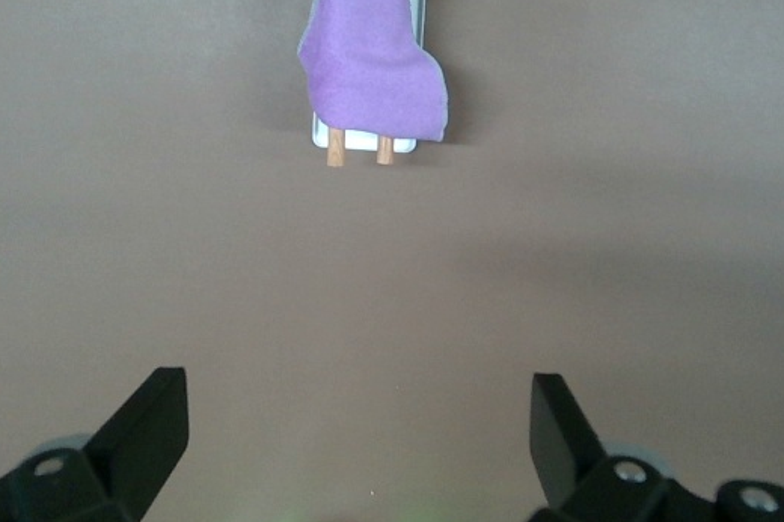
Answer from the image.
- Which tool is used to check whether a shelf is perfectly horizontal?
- A spirit level
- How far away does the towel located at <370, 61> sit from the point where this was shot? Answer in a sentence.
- The towel located at <370, 61> has a depth from the camera of 46.8 centimeters.
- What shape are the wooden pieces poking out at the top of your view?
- They look like short, straight rods.
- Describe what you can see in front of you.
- A plain brownish-grey surface fills most of the view. Near the top, a purple cloth lies over a whitish object with rounded corners, and two short wooden pieces stick out from under the cloth. The two dark fingers of my gripper reach in from the bottom corners.
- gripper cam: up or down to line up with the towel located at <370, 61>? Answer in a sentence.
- To line up on the towel located at <370, 61>, the camera view shows the gripper should go up.
